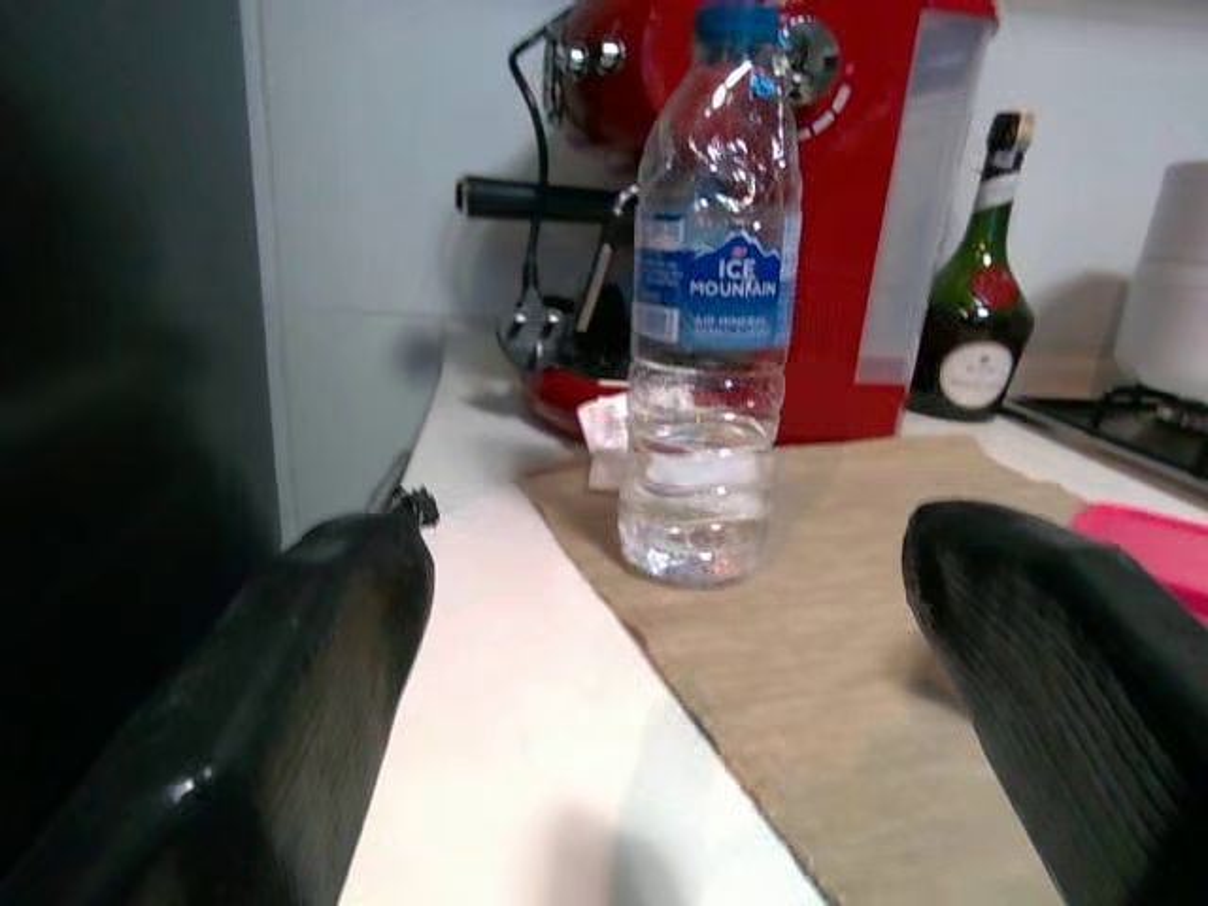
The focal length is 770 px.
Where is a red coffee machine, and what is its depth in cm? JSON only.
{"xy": [888, 210], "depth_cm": 45.8}
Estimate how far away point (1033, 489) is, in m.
0.474
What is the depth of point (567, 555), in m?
0.339
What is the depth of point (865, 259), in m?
0.465
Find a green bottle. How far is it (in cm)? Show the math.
Location: (976, 284)
Endpoints: (958, 419), (1023, 112)
Span in the image = √((1023 − 958)² + (419 − 112)²) = 314 px
Actual span ≈ 24.1 cm
Depth = focal length × actual span / span in the image = 770 × 24.1 / 314 = 59.1 cm
